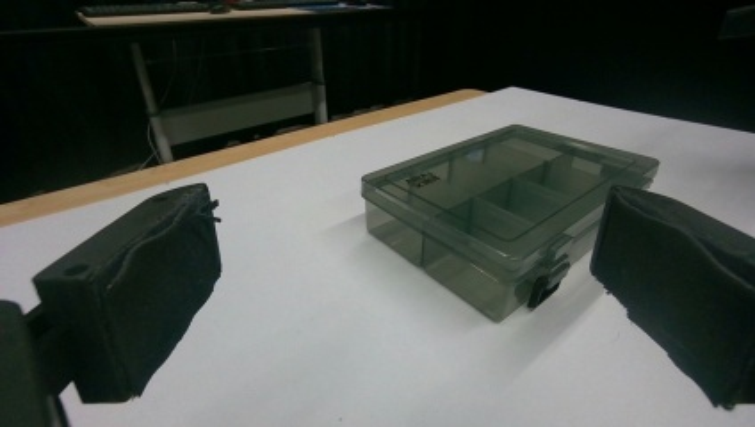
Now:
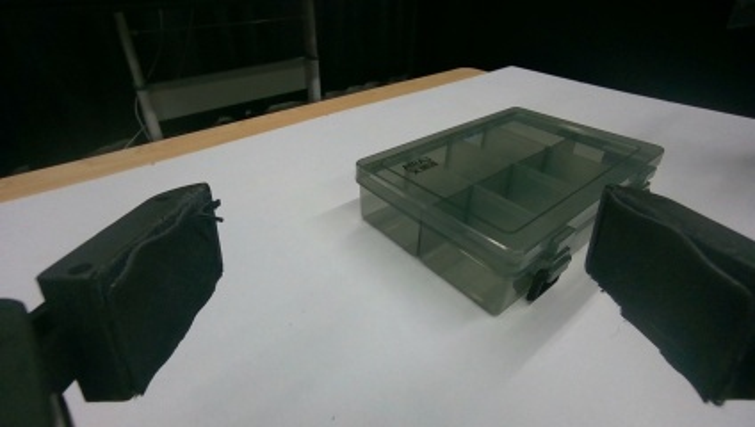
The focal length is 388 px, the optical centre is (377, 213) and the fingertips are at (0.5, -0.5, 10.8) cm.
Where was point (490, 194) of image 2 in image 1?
[490, 206]
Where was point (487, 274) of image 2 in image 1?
[489, 283]
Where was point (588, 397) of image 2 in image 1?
[589, 399]
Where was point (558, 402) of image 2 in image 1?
[560, 404]
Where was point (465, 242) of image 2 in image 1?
[468, 252]
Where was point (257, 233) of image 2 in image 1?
[266, 248]
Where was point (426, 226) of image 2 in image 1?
[429, 237]
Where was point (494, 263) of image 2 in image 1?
[495, 271]
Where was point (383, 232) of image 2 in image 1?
[388, 244]
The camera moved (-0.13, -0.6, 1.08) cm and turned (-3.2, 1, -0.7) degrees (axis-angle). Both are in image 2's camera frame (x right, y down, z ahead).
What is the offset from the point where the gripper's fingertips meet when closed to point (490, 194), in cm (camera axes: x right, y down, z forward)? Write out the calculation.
Match in image 1: (490, 206)
Lens distortion: small
Corrected for the turn = (490, 206) rotated by (3.2, -1, 0.7) degrees = (483, 186)
Parallax in y = 186 - 194 = -8 px, too small to triangulate
Estimated depth: about 24.8 cm
Right of the camera = (x - centre x) * depth / focal length = (490 - 377) * 24.8 / 388 = 7.2 cm
Down from the camera = (y - centre y) * depth / focal length = (194 - 213) * 24.8 / 388 = -1.2 cm
From the fingertips = (right, down, depth) - fingertips = (7.2, -1.2, 24.8) - (0.5, -0.5, 10.8) = (6.7, -0.7, 14.0) cm
Between the fingers? no
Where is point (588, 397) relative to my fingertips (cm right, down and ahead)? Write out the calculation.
Match in image 1: (589, 399)
Lens distortion: small
Corrected for the turn = (589, 399) rotated by (3.2, -1, 0.7) degrees = (573, 374)
Parallax in y = 374 - 397 = -23 px
Pixels from centre = 374 - 213 = 161 px
Depth = (focal length * move down - pixels from centre * move ahead) / parallax = (388 * (-0.6) - 161 * 1.08) / (-23) = (-232.8 - 173.88) / (-23) = -406.68 / (-23) = 17.7 cm
Right of the camera = (x - centre x) * depth / focal length = (588 - 377) * 17.7 / 388 = 9.6 cm
Down from the camera = (y - centre y) * depth / focal length = (397 - 213) * 17.7 / 388 = 8.4 cm
From the fingertips = (right, down, depth) - fingertips = (9.6, 8.4, 17.7) - (0.5, -0.5, 10.8) = (9.1, 8.9, 6.9) cm
Between the fingers? no
